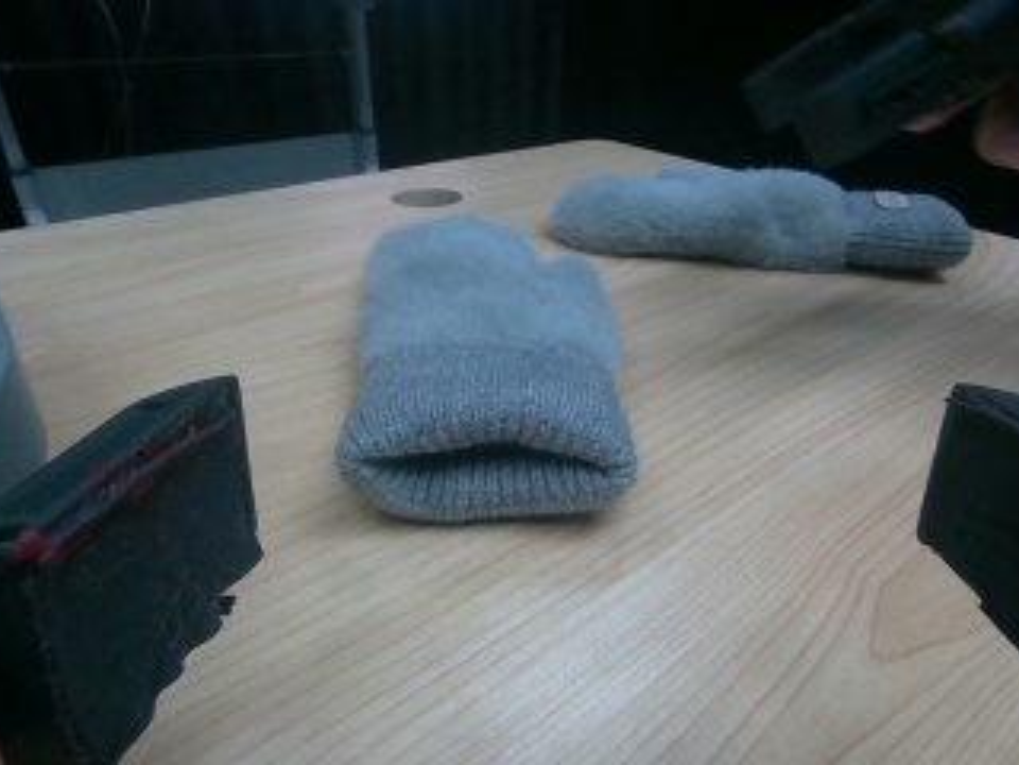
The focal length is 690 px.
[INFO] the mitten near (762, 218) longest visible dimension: 22 centimeters
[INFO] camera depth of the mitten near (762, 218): 37 centimeters
